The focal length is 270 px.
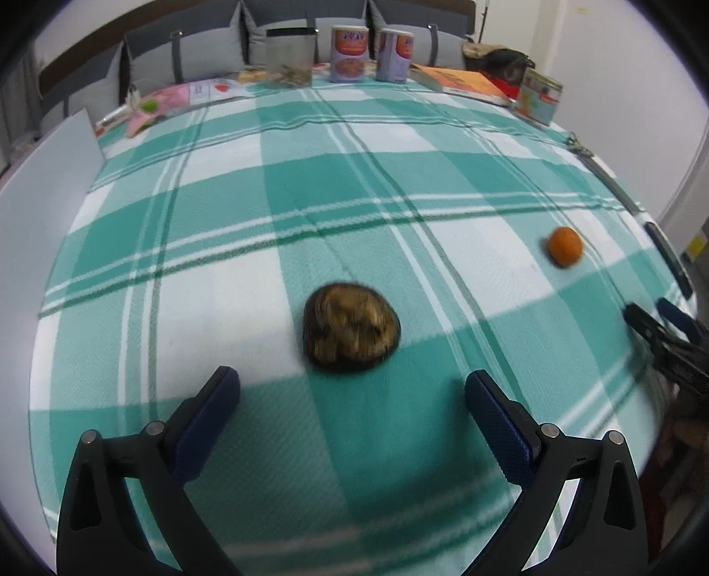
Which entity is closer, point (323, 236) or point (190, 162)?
point (323, 236)

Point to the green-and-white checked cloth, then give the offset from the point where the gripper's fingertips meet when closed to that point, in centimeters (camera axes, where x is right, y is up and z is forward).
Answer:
[310,186], offset (-2.9, 11.2, 5.7)

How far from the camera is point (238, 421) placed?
100 mm

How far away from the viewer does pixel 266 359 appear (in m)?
0.116

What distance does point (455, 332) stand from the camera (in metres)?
0.129

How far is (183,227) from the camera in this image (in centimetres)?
16.0

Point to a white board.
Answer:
[40,186]

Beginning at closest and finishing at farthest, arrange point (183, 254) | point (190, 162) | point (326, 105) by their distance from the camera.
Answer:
point (183, 254) < point (190, 162) < point (326, 105)

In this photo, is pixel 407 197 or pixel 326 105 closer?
pixel 407 197

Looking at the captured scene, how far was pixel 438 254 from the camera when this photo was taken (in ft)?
0.517

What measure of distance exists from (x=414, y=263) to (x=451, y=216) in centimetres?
5.9

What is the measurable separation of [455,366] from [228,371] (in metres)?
0.099

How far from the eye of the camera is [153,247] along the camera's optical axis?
0.150m

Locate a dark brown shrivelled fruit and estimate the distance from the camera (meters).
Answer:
[351, 327], 0.102 meters

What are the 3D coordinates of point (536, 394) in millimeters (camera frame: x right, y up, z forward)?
(96, -52, 111)

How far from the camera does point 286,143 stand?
0.227 meters

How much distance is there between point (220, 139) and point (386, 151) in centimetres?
17.8

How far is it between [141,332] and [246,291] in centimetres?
6.7

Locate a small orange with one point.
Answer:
(564, 246)

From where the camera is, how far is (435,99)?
0.369 m

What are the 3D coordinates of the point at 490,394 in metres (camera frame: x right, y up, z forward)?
(0.051, -0.037, 0.086)
